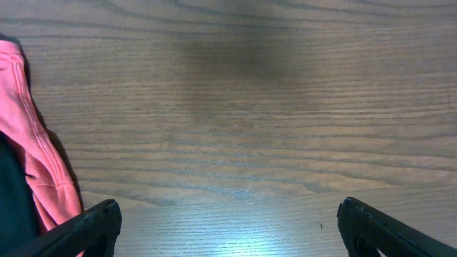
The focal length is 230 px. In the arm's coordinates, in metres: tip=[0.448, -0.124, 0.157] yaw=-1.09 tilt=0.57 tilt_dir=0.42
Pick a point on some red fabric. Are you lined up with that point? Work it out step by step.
Red fabric: at (56, 199)
Where the gripper would land: (223, 176)
Offset right in the image ~ -0.175 m
Offset up in the image ~ -0.024 m
Image right, in the arm's axes = (cos(yaw), sin(yaw)) = (cos(-1.09), sin(-1.09)) = (0.462, -0.887)
Image up, in the arm's axes = (-sin(yaw), cos(yaw)) = (0.887, 0.462)
Move = offset right * image right + offset up * image up = -0.175 * (0.462, -0.887) + (-0.024) * (0.887, 0.462) = (-0.102, 0.144) m
New position = tip + move = (0.448, -0.124) + (-0.102, 0.144) = (0.346, 0.020) m
Distance to move = sqrt((-0.102)**2 + 0.144**2) = 0.176 m
Lined up (within 0.02 m)? 0.176 >= 0.02, so no
